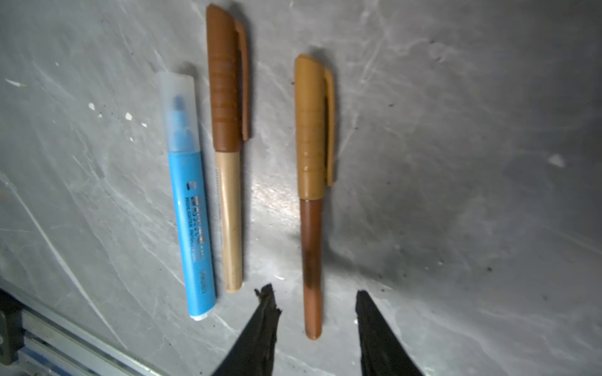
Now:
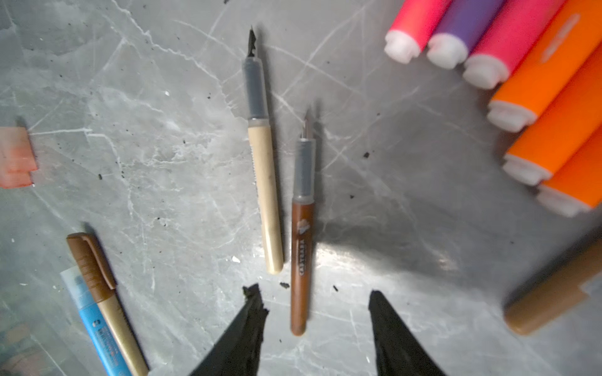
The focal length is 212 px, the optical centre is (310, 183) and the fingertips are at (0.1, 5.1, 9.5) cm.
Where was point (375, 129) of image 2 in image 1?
out of view
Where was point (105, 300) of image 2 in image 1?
[230, 153]
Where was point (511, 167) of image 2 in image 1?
out of view
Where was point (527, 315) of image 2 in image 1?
out of view
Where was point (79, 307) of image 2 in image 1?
[171, 148]
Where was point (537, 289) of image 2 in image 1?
out of view
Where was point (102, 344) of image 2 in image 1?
[189, 221]
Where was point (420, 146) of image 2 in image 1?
out of view
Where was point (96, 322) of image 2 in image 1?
[189, 185]
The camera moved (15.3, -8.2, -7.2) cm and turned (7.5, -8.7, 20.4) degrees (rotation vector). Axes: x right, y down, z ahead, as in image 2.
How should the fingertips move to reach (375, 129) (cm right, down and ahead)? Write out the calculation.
Same point in image 1: out of view, so can't triangulate
Estimated depth ≈ 10.2 cm
Right of the camera ≈ 3.1 cm
Down from the camera ≈ -2.4 cm
Offset = (right, down, depth) - fingertips = (3.1, -2.4, 10.2) - (0.1, 5.1, 9.5) = (3.0, -7.5, 0.7) cm
Would the fingertips close on that exact spot? no
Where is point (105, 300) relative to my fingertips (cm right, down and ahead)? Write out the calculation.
Same point in image 1: (230, 153)
Lens distortion: small
Without the rotation = (230, 153) rotated by (-7.5, 8.7, -20.4) degrees = (264, 204)
Disparity in x = 264 - 105 = 159 px
Pixels from centre = 264 - 310 = -46 px
Depth = (focal length · move right - pixels from centre · move ahead) / disparity = (212 · 15.3 - (-46) · (-7.2)) / 159 = (3243.6 - 331.2) / 159 = 2912.4 / 159 = 18.3 cm
Right of the camera ≈ -17.8 cm
Down from the camera ≈ 9.5 cm
Offset = (right, down, depth) - fingertips = (-17.8, 9.5, 18.3) - (0.1, 5.1, 9.5) = (-17.9, 4.4, 8.8) cm
Would the fingertips close on that exact spot? no
